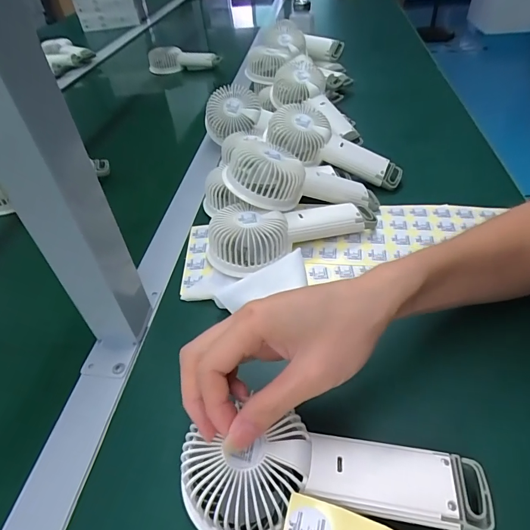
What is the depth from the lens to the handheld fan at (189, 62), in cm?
91.7
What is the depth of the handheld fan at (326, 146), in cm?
49.7
